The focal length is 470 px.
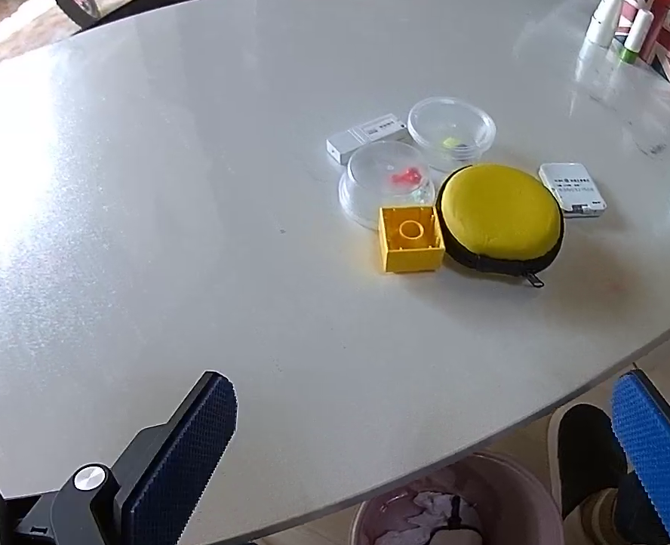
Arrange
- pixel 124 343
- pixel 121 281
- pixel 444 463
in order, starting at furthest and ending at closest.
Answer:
pixel 121 281 → pixel 124 343 → pixel 444 463

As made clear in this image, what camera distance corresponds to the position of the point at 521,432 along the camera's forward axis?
2.044 ft

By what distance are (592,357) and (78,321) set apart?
29.3 cm

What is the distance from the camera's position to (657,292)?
0.24 metres

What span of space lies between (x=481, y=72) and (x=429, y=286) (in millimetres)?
237

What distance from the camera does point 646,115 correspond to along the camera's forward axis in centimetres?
35.0

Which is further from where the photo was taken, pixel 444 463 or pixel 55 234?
pixel 55 234

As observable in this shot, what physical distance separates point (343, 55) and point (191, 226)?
0.22 meters

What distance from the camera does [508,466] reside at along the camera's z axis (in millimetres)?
414

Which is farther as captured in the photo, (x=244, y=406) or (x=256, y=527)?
(x=244, y=406)

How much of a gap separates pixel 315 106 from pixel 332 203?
102mm

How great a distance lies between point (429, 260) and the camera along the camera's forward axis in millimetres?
246

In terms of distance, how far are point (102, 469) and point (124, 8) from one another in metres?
1.54

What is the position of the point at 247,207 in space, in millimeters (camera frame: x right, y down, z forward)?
(-56, -40, 286)

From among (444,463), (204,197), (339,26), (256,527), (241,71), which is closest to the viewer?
(256,527)

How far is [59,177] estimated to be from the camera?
30.9cm

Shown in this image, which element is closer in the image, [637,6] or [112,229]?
[112,229]

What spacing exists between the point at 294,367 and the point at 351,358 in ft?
0.09

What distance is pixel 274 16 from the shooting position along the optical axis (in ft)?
1.42

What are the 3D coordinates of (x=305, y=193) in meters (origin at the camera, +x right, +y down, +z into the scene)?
(-0.019, -0.050, 0.292)

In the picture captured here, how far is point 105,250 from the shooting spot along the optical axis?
10.63 inches

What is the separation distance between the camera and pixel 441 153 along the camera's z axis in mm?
286

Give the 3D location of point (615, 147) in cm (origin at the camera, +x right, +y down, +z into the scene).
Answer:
(22.8, -10.4, 32.2)
